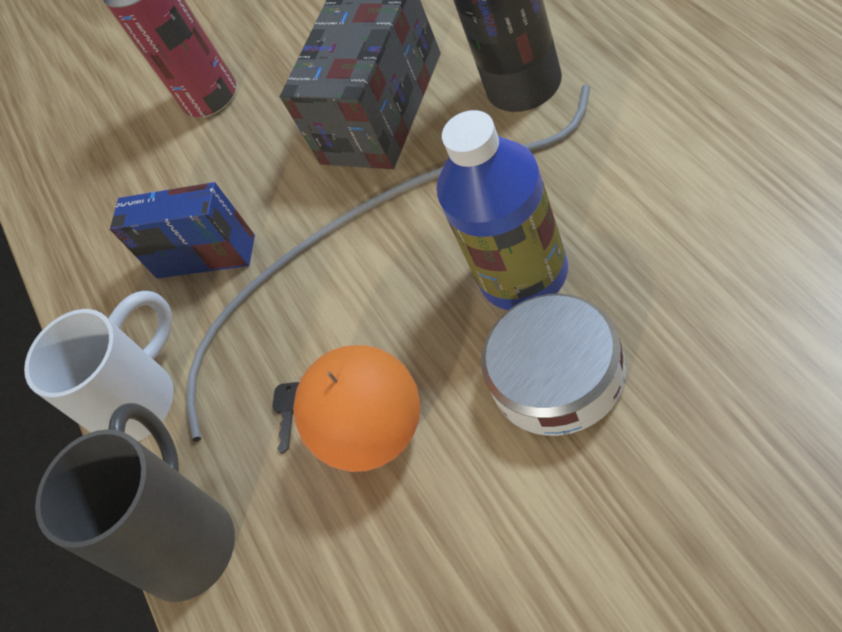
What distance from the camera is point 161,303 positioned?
0.69 m

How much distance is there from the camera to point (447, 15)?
821 millimetres

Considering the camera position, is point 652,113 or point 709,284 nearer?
point 709,284

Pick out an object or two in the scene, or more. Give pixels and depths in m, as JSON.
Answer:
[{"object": "mug", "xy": [159, 523], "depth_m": 0.549}, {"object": "key", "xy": [285, 410], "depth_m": 0.660}]

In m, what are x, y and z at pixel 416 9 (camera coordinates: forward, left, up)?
(0.748, 0.004, 0.235)

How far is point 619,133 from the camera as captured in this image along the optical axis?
0.70m

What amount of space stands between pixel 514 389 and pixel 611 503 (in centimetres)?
8.6

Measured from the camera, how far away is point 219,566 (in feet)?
2.00

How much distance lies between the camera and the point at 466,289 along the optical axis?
670mm

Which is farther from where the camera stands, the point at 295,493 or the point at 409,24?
the point at 409,24

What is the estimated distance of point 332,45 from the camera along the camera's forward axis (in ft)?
2.37

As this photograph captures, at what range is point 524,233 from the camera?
0.58 m

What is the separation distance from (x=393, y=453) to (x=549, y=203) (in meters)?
0.18

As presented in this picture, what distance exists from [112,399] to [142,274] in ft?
0.51

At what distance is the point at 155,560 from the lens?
56.1 centimetres

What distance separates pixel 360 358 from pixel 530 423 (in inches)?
4.27

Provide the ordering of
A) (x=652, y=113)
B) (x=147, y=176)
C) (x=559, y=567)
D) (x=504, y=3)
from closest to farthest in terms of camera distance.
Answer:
(x=559, y=567) → (x=504, y=3) → (x=652, y=113) → (x=147, y=176)

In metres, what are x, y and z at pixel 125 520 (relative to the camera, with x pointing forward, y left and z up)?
(0.526, 0.159, -0.110)
